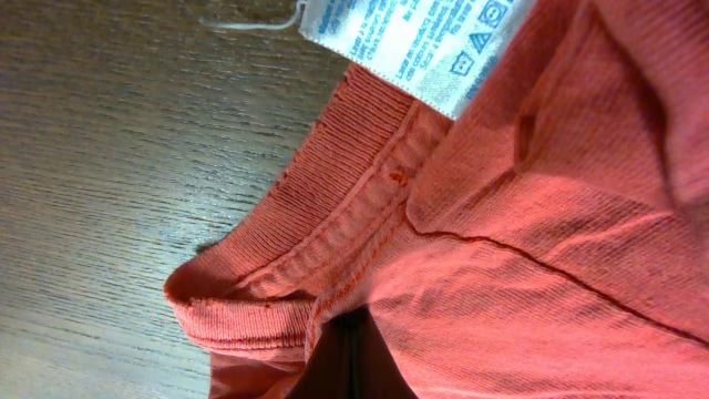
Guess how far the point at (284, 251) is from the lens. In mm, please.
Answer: 90 mm
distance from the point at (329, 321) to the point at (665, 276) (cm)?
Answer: 7.1 cm
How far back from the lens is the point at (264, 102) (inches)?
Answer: 2.9 in
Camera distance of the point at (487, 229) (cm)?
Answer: 7.2 cm
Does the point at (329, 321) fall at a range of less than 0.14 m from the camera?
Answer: yes
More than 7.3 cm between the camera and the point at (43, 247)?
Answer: yes
